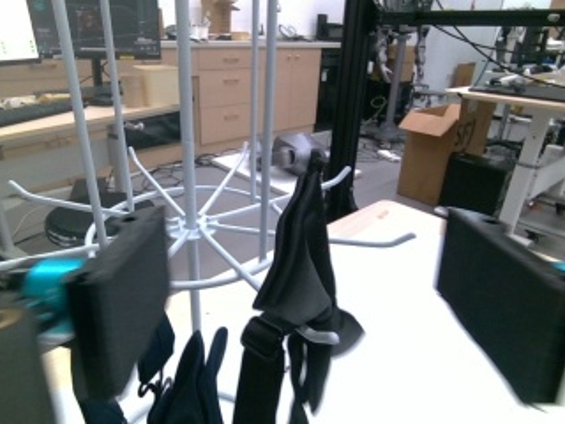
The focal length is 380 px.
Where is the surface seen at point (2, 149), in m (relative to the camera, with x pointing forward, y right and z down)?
(1.440, -1.098, -0.246)

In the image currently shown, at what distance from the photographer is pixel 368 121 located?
3620 mm

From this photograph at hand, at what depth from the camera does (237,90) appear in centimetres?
290.8

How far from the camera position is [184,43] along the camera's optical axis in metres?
0.159

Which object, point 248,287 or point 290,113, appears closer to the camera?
point 248,287

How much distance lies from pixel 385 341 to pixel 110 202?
1.008 meters

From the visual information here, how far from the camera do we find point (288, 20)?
3.438 m

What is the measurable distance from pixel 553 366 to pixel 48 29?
179.7 centimetres

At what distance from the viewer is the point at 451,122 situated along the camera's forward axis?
82.36 inches

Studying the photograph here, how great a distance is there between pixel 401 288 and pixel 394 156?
9.220 ft

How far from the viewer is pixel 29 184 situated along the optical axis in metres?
1.546

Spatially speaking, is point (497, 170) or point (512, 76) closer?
point (497, 170)

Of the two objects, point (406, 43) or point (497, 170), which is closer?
point (497, 170)

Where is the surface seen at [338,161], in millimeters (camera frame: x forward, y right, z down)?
(1490, 213, -195)

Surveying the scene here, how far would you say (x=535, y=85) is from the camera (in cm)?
197.0

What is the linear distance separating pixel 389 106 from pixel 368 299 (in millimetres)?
3341

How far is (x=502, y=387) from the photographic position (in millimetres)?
364

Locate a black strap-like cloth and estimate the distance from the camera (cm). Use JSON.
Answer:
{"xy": [301, 255], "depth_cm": 12.6}
